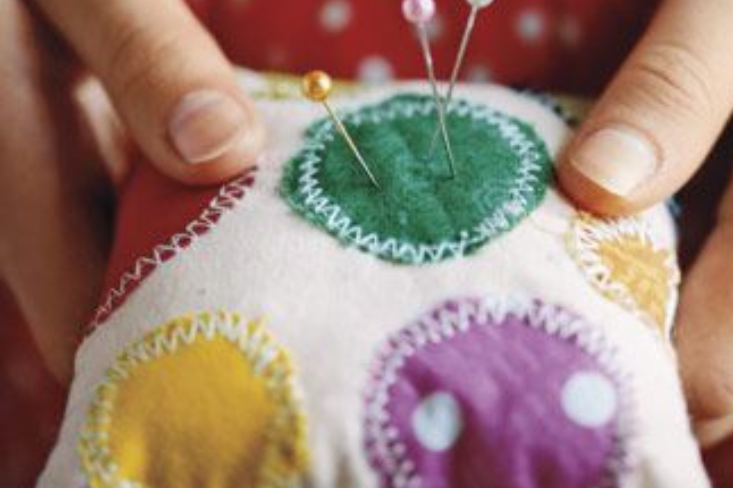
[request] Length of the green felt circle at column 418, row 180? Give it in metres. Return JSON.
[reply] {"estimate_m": 0.042}
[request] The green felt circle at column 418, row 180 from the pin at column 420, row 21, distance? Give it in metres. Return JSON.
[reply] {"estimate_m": 0.026}
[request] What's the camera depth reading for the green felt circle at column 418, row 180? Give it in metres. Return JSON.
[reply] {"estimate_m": 0.317}
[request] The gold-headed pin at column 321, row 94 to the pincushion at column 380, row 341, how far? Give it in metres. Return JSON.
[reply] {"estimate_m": 0.043}
